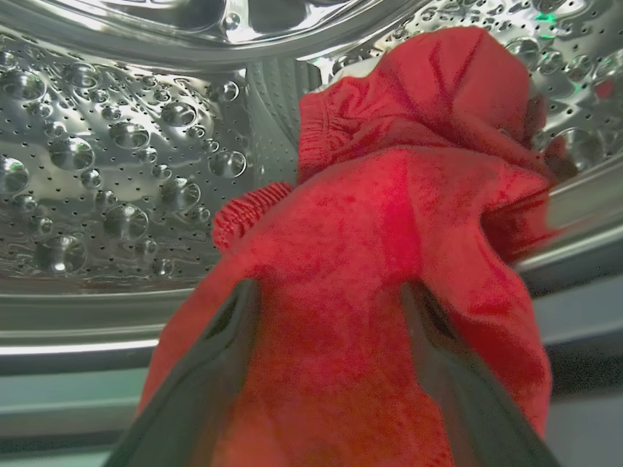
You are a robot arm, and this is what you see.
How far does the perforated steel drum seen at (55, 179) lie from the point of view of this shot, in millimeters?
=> That's 250 mm.
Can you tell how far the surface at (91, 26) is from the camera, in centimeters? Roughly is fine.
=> The depth is 29 cm.
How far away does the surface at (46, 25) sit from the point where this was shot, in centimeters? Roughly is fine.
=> Roughly 28 cm from the viewpoint.
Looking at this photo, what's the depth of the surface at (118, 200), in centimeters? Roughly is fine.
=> That's 26 cm.
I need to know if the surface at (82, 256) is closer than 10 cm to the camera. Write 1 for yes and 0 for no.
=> 0
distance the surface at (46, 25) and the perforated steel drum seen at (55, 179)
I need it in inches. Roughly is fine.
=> My estimate is 5 in.
